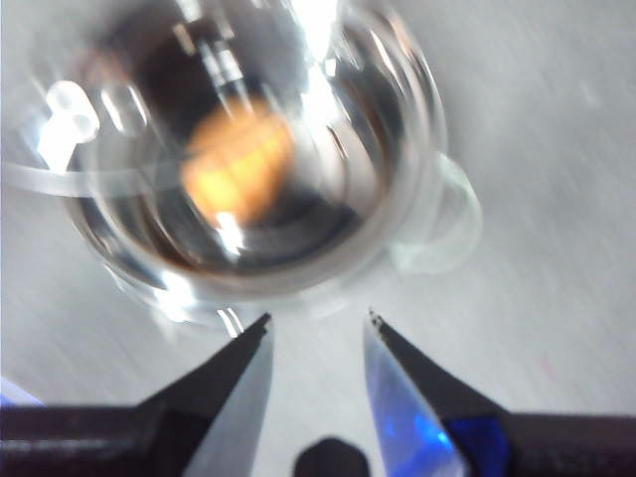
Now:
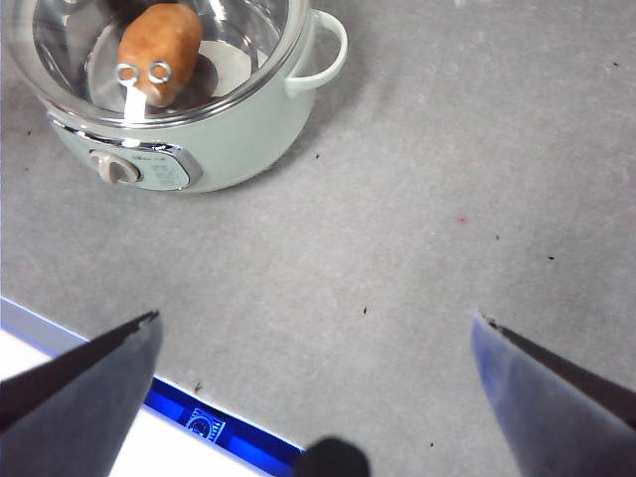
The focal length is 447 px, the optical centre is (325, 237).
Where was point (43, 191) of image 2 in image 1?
[86, 280]
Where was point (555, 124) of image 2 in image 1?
out of view
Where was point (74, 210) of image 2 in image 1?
[121, 307]
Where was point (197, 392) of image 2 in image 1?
out of view
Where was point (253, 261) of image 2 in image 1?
[318, 393]
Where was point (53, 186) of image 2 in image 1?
[98, 275]
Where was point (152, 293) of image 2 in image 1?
hidden
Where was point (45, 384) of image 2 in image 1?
on the gripper
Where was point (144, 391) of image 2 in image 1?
on the gripper
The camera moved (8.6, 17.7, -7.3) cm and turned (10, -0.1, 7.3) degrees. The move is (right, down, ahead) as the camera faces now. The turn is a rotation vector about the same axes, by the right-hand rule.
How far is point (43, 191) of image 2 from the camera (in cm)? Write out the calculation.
Same point in image 1: (86, 280)
Lens distortion: small
Without the rotation = (86, 280) rotated by (-10, 0.1, -7.3) degrees = (90, 392)
Disparity in y = 392 - 191 = 201 px
Pixels from centre = 392 - 237 = 155 px
Depth = (focal length × move down - pixels from centre × move ahead) / disparity = (447 × 17.7 - 155 × (-7.3)) / 201 = (7911.9 - (-1131.5)) / 201 = 9043.4 / 201 = 45.0 cm
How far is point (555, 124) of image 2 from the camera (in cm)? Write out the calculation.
Same point in image 1: out of view, so can't triangulate
Depth by eye ≈ 47.9 cm
